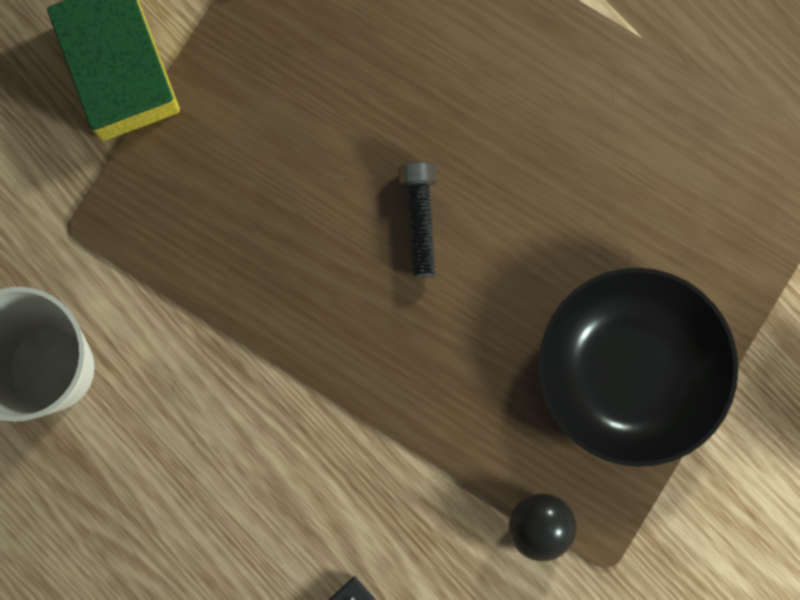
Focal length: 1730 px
Could you tell me how far apart the cup at (40, 355) and pixel (427, 449) really are?
25.8 cm.
Say how far the sponge at (113, 64) is from the bowl at (638, 367).
39.0 cm.
What is the distance between the camera and the ball at (542, 527)?
106.7 cm.
Give me the depth of the sponge at (113, 64).
111.1 cm.
Camera distance of the bowl at (638, 367)?
111.8 cm.
How far is the cup at (40, 355) from where the picture was taken?
112.5 cm.
How far is pixel (524, 35) from where the picture was taken?
115.1 cm.
